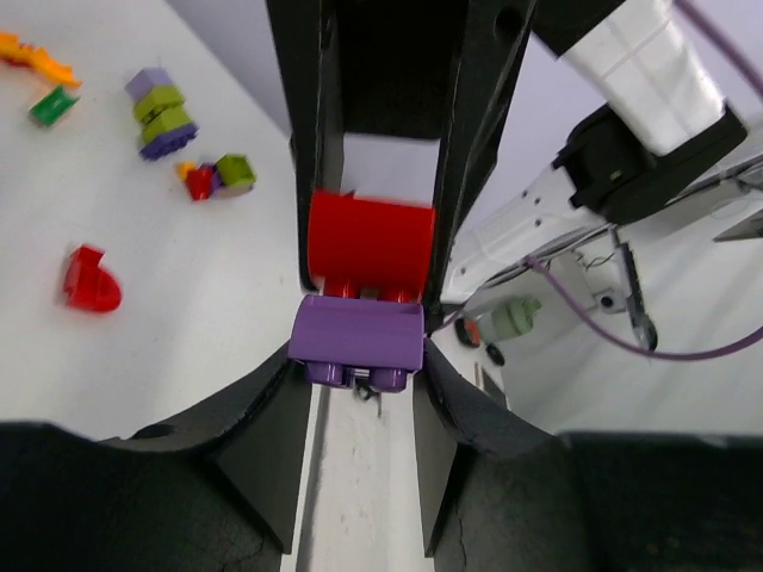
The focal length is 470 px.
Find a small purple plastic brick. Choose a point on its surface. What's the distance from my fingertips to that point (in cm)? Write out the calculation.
Where the fingertips would meet: at (361, 344), depth ≈ 14.9 cm
Small purple plastic brick: at (173, 140), depth ≈ 44.7 cm
Forward = object depth − fingertip depth = 44.7 − 14.9 = 29.8 cm
Right of the fingertips ≈ -19.3 cm
Down from the fingertips ≈ -16.1 cm
Distance = √(forward² + right² + down²) = √(29.8² + (-19.3)² + (-16.1)²) = 39.0 cm
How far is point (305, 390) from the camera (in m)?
0.131
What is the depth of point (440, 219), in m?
0.131
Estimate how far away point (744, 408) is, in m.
1.371
